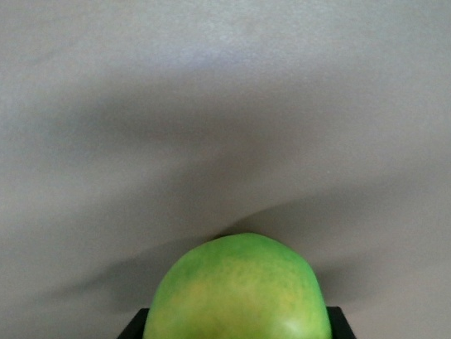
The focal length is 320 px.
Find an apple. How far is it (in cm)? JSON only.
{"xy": [237, 326], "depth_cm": 10.6}
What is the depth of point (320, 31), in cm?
12.6
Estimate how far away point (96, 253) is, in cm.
15.7
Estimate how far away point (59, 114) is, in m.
0.131
